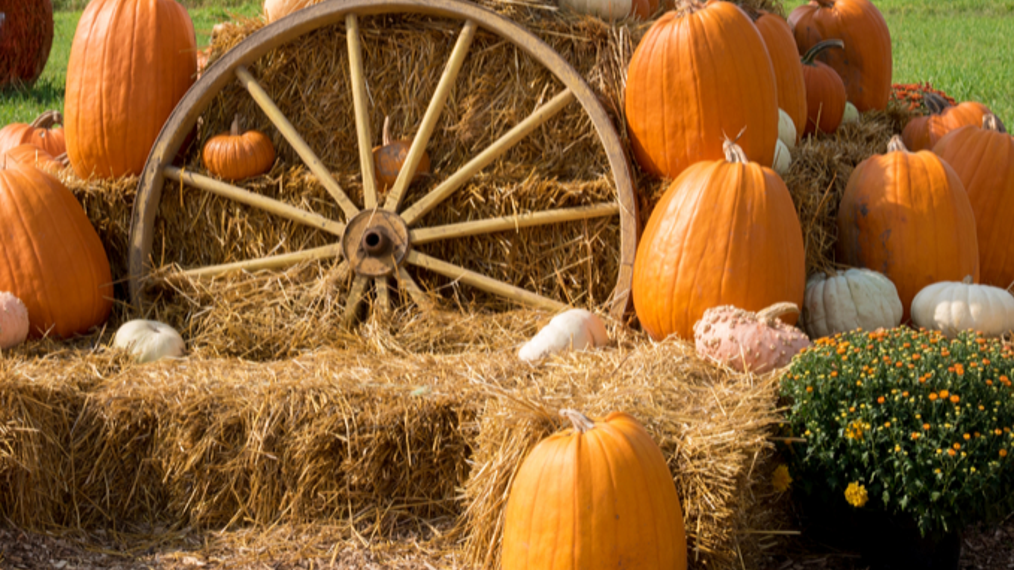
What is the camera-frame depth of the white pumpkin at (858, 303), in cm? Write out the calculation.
Edge pixels: (802, 314), (900, 301)
Actual span across the view ~ 29.5 cm
Span in pixels = sqrt((900 - 802)**2 + (314 - 301)**2) = 99 px
Focal length ~ 1280 px
Distance from the camera = focal length * actual span / span in pixels = 1280 * 29.5 / 99 = 381.4 cm
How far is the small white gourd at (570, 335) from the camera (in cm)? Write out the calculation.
Edge pixels: (518, 351), (606, 329)
Actual span across the view ~ 27.0 cm
Span in pixels = sqrt((606 - 518)**2 + (351 - 329)**2) = 91 px
Distance from the camera = focal length * actual span / span in pixels = 1280 * 27.0 / 91 = 379.8 cm
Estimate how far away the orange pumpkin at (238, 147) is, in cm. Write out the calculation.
Edge pixels: (216, 177), (262, 133)
Actual span across the view ~ 22.0 cm
Span in pixels = sqrt((262 - 216)**2 + (177 - 133)**2) = 64 px
Distance from the camera = focal length * actual span / span in pixels = 1280 * 22.0 / 64 = 440.0 cm
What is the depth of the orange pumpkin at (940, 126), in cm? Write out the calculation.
Edge pixels: (901, 139), (988, 110)
Actual span across the view ~ 37.0 cm
Span in pixels = sqrt((988 - 901)**2 + (139 - 110)**2) = 92 px
Distance from the camera = focal length * actual span / span in pixels = 1280 * 37.0 / 92 = 514.8 cm
